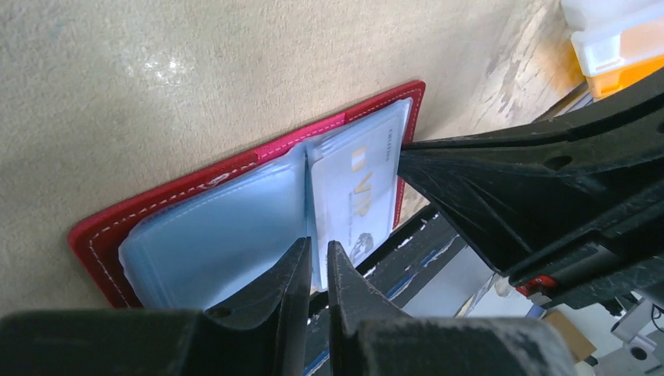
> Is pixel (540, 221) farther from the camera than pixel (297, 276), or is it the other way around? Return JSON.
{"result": "pixel (540, 221)"}
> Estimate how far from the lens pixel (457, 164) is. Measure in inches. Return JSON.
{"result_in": 6.3}
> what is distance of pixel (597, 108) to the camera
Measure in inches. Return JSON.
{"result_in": 5.5}
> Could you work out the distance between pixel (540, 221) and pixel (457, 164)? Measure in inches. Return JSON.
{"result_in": 1.8}
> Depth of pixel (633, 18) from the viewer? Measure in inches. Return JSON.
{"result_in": 9.1}
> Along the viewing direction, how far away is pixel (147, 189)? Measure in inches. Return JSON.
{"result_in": 3.9}
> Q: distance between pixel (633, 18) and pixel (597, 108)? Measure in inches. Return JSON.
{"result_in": 6.3}
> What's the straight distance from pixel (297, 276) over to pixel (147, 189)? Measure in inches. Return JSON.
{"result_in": 2.0}
